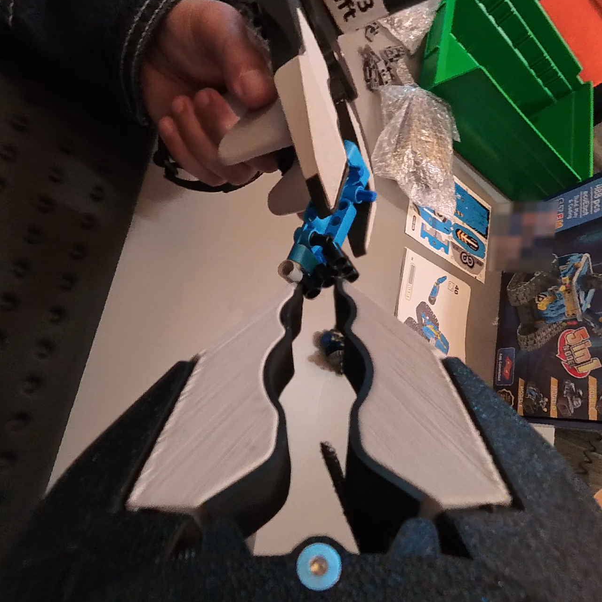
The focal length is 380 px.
What's the distance from my viewpoint to the surface at (81, 467), in centimeters? Leave out the unit.
7.0
Give the depth of the surface at (295, 299) relative to the camera. Use centimeters. Leave out the unit.
12.4
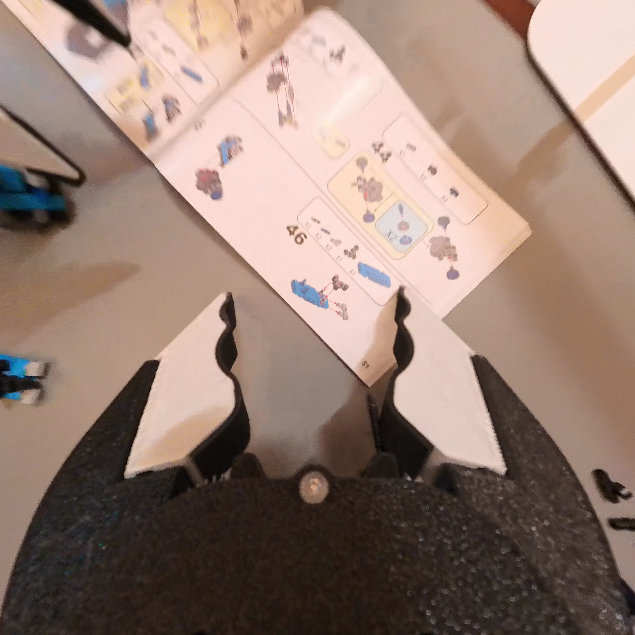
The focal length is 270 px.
What's the distance from my viewpoint to the surface at (491, 157), in centimeters? Leave out the unit.
15.2
Give the depth of the surface at (10, 149) relative to the camera. Use centimeters. Leave out the unit.
9.0
